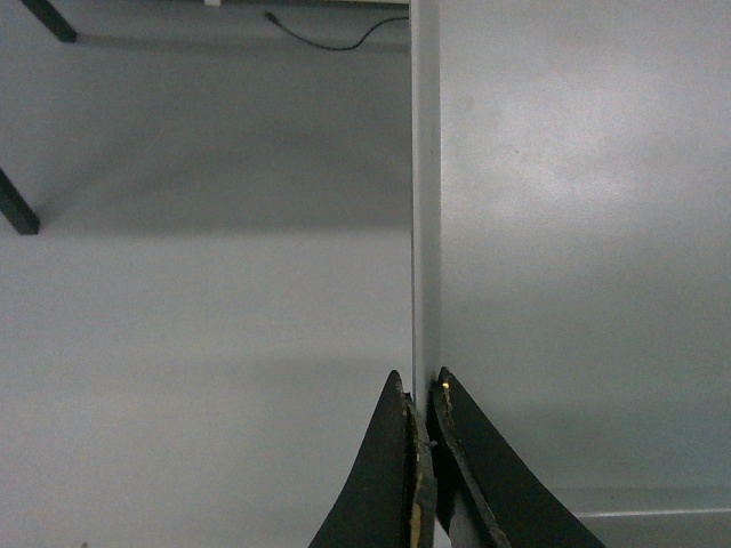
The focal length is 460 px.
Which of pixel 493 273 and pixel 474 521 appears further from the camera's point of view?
pixel 493 273

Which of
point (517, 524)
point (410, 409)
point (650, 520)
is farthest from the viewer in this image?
point (650, 520)

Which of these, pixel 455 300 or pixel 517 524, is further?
pixel 455 300

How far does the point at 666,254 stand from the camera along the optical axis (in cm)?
11.8

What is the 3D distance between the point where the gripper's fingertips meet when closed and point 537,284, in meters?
0.040

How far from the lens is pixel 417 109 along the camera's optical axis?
0.102m

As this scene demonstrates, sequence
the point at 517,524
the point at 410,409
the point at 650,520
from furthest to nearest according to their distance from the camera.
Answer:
the point at 650,520 > the point at 410,409 > the point at 517,524

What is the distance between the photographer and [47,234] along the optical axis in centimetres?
99.0

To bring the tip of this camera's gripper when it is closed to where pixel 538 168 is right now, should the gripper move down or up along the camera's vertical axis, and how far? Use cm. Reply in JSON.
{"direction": "up", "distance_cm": 5.2}

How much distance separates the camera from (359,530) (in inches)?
2.42

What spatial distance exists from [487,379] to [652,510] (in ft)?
0.160

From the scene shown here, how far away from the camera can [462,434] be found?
0.076 meters

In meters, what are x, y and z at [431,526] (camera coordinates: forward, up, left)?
(0.072, -0.038, -0.008)

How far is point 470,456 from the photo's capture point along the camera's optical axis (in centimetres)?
7.2

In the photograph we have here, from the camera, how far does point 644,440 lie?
0.111 m

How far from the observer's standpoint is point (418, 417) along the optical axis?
0.084m

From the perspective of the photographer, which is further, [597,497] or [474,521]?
[597,497]

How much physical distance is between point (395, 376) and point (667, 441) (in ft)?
0.243

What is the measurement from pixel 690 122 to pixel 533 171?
46 millimetres

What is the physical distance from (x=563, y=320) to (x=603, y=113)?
0.056 m

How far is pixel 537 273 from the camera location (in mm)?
114

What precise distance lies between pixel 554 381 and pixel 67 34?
149.3 centimetres

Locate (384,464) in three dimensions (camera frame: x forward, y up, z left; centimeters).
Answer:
(7.0, -2.8, -0.1)

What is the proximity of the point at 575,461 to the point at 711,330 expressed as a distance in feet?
0.162

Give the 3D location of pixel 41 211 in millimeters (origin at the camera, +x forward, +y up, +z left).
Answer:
(1005, 159, 738)

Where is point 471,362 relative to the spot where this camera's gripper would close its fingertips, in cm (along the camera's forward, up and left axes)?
(1.1, 0.4, -1.4)
